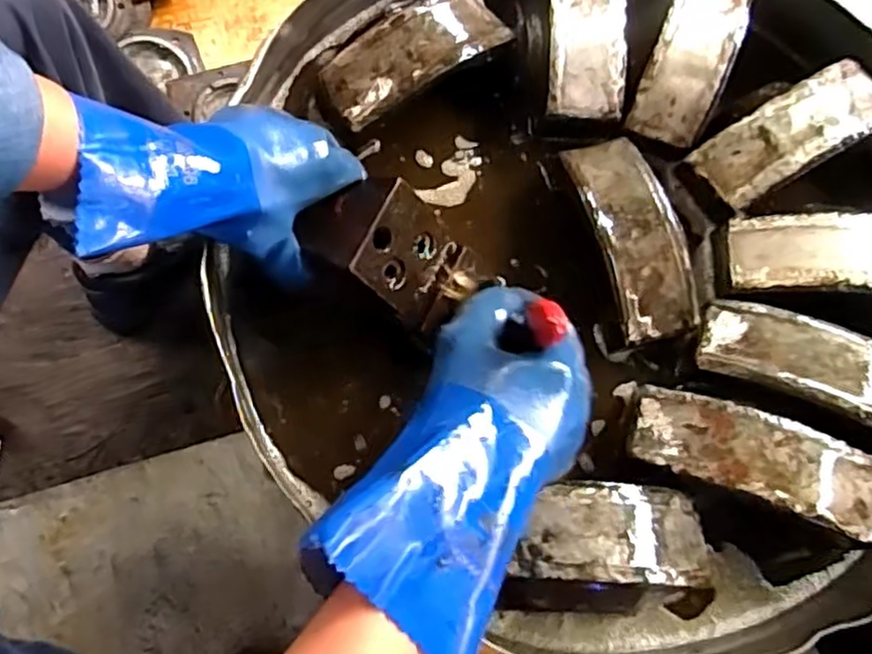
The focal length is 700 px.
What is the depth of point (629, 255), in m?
0.520
